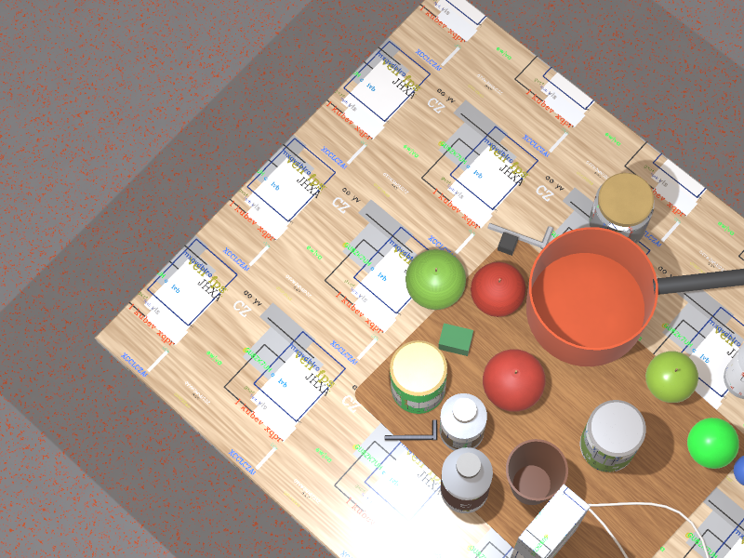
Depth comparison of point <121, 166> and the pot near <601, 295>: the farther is point <121, 166>.
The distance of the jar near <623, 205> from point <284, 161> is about 0.49 meters.
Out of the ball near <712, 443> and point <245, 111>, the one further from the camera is point <245, 111>.
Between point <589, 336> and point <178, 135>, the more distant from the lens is point <178, 135>.
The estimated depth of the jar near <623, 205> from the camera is 2.17 meters.
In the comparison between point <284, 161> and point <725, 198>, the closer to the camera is point <284, 161>.
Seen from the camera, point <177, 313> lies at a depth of 2.25 meters.
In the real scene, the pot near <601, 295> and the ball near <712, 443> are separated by 0.26 meters, point to point.
